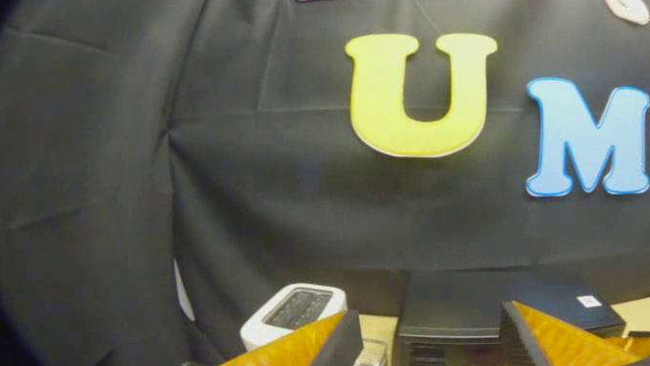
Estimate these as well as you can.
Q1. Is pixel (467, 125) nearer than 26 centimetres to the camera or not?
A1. no

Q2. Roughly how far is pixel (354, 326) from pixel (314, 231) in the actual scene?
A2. 60.3 centimetres

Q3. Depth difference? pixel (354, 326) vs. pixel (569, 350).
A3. 7.1 centimetres

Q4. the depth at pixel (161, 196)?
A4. 74.9 centimetres

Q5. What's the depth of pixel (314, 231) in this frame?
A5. 74.0 centimetres

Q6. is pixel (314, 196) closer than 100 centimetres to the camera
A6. yes

